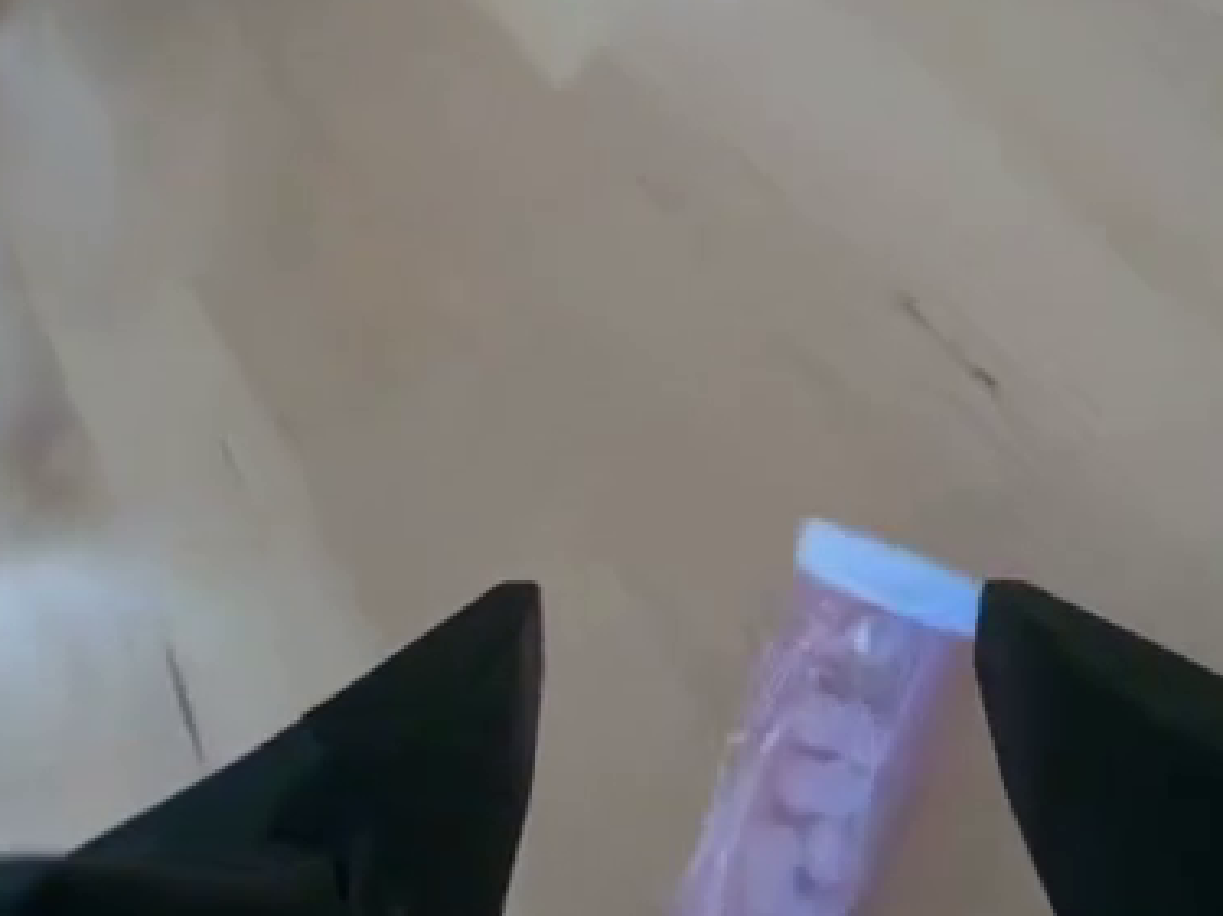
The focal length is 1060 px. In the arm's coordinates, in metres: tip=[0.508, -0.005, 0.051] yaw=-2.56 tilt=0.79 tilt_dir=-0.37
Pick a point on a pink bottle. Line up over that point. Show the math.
Pink bottle: pixel (823, 757)
Spot straight below the gripper: (941, 651)
Error right in the image ≈ -0.019 m
Error up in the image ≈ -0.015 m
Image right, in the arm's axes = (cos(yaw), sin(yaw)) = (cos(-2.56), sin(-2.56)) = (-0.836, -0.549)
Image up, in the arm's axes = (-sin(yaw), cos(yaw)) = (0.549, -0.836)
Move = error right × image right + error up × image up = -0.019 × (-0.836, -0.549) + (-0.015) × (0.549, -0.836) = (0.008, 0.023) m
Target = tip + move = (0.508, -0.005) + (0.008, 0.023) = (0.516, 0.018) m
Length of the move = √(0.008² + 0.023²) = 0.024 m
Lined up to begin with (within 0.02 m)? 0.024 ≥ 0.02, so no
